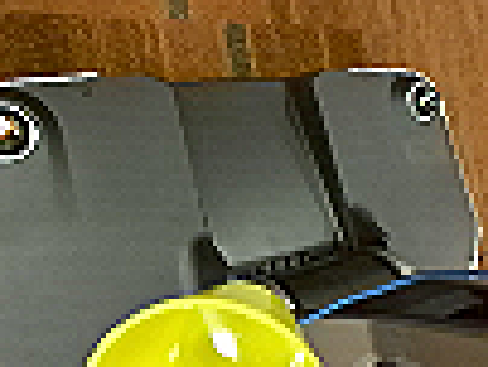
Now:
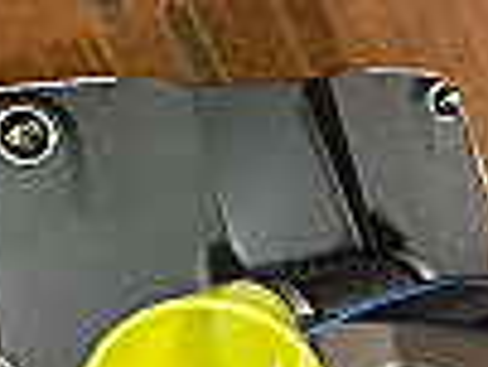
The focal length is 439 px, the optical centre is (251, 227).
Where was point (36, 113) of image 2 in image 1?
moved
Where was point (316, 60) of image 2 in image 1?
hidden
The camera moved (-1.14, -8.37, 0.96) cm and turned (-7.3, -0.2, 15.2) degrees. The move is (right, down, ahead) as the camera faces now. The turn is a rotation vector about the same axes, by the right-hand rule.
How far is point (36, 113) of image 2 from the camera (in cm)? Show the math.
In image 1: it moved, so can't triangulate
Depth ~ 42.0 cm
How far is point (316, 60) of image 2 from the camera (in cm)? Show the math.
In image 1: hidden, so can't triangulate
Depth ~ 88.3 cm
